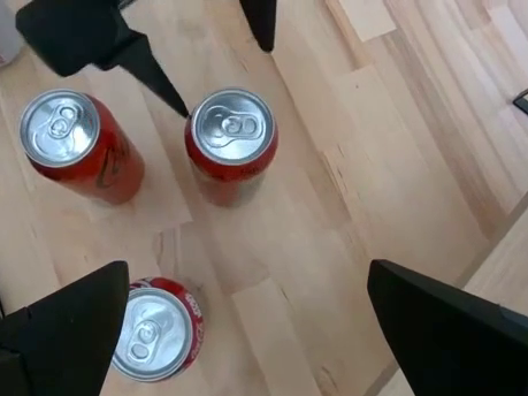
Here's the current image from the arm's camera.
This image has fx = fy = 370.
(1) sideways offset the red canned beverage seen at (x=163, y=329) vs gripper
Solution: left 4.2 centimeters
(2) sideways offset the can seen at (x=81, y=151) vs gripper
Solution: left 10.0 centimeters
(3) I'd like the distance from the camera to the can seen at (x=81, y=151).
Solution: 24.2 centimeters
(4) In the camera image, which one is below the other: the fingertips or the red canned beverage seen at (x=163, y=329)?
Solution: the red canned beverage seen at (x=163, y=329)
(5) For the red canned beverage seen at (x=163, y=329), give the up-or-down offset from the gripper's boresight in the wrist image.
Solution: down 8.9 centimeters
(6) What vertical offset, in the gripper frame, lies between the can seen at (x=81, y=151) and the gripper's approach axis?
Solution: up 0.6 centimeters
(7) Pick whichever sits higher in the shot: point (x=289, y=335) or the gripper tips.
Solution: the gripper tips
